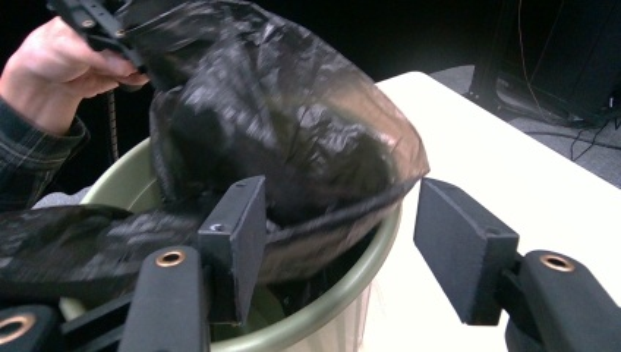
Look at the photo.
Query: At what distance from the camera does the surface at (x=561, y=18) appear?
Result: I'd say 123.0 centimetres.
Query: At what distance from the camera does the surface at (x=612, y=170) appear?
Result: I'd say 123.7 centimetres.
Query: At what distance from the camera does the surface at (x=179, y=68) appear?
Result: I'd say 20.0 centimetres.
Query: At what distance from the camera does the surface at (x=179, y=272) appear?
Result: I'd say 6.2 centimetres.
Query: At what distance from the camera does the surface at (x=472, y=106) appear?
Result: I'd say 56.0 centimetres.
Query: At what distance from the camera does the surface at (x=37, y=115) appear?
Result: I'd say 31.2 centimetres.
